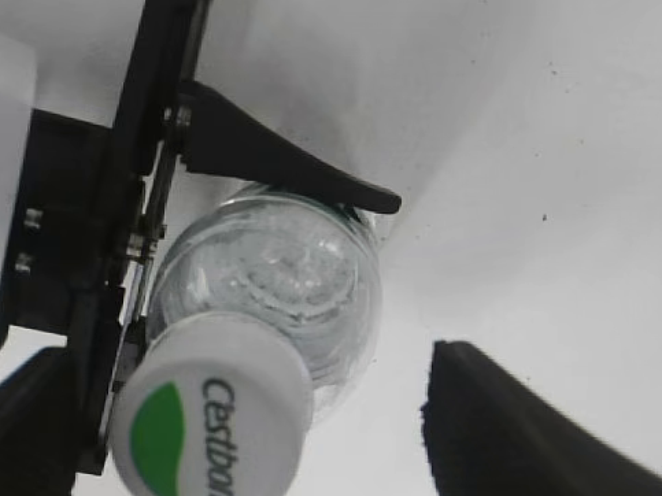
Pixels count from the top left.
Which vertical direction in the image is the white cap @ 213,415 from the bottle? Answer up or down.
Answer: down
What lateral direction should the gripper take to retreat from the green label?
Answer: right
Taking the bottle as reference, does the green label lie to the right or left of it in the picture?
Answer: left
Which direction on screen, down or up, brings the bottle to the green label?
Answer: down
